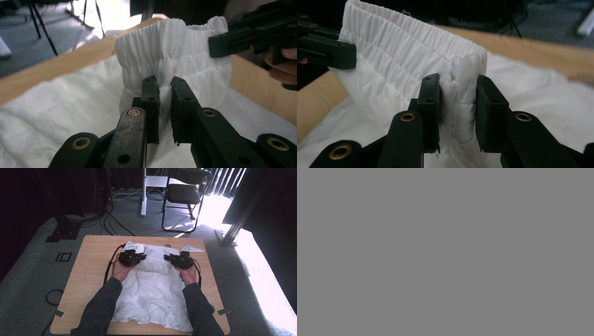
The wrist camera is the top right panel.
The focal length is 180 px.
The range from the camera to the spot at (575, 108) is 9.7 in.
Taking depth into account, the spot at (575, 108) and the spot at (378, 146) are 10.6 in apart.
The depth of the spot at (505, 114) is 3.0 in.
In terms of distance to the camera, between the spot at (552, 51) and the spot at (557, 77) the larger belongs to the spot at (552, 51).
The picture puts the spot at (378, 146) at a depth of 2.5 in.
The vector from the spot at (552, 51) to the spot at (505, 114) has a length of 12.6 in.
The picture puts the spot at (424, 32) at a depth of 6.7 in.
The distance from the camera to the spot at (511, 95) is 11.3 in.
